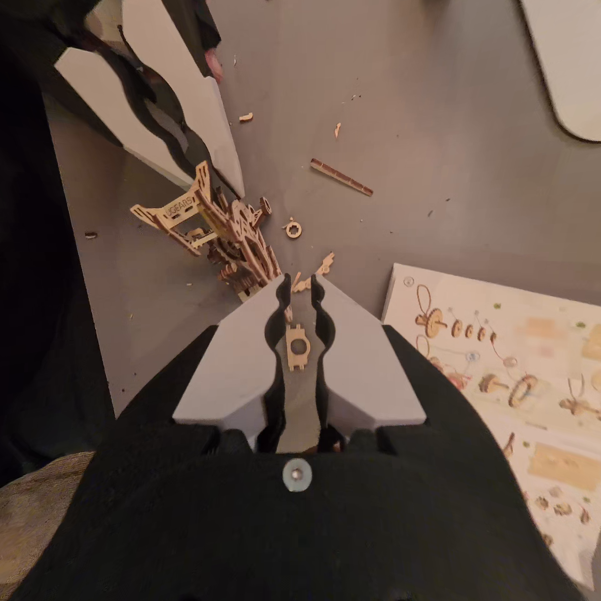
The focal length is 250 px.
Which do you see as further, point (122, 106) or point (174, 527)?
point (122, 106)

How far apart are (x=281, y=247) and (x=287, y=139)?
8.7 cm

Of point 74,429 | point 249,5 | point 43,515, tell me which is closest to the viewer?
point 249,5

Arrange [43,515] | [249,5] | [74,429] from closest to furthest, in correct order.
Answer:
[249,5] → [74,429] → [43,515]

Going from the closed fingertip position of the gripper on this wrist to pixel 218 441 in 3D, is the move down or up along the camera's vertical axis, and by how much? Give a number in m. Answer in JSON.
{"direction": "down", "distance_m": 0.049}

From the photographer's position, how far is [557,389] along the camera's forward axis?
6.24 inches

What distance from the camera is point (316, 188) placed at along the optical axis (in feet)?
0.648

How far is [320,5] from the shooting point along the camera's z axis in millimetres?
197

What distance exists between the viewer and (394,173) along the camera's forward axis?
0.619 ft

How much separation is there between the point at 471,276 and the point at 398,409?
0.157 m

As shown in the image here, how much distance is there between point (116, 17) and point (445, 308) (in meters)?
0.245

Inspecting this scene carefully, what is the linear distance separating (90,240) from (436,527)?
0.972 ft

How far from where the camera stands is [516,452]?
0.168 metres

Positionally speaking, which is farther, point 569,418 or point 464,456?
point 569,418

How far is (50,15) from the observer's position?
0.388ft

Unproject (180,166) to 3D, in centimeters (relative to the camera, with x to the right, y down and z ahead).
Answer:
(-7.5, -8.3, 15.7)

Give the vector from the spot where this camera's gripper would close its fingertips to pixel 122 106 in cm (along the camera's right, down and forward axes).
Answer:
(-9.9, -9.2, -1.4)

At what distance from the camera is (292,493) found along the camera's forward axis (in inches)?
1.85

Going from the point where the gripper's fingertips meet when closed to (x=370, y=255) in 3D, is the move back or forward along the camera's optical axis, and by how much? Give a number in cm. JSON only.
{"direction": "forward", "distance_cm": 3.9}

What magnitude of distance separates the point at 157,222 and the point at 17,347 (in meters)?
0.201

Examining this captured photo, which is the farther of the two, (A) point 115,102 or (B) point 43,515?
(B) point 43,515

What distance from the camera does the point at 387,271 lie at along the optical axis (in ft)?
0.620

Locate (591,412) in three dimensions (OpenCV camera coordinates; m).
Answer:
(0.181, 0.070, 0.157)

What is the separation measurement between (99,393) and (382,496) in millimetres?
278

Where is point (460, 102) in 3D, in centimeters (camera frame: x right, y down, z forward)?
(11.5, -14.3, 18.2)

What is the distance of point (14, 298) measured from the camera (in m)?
0.213

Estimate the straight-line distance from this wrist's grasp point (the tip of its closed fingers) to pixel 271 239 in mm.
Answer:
65
